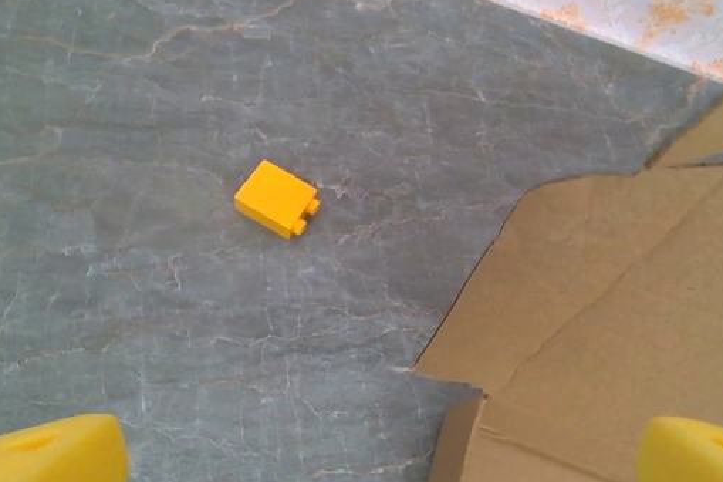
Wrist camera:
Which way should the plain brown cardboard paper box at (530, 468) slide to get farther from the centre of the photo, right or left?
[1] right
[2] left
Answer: 1
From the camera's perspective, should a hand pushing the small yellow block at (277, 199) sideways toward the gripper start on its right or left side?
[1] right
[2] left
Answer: 2
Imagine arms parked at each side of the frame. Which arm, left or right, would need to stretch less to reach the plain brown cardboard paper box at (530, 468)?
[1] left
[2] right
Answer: 2
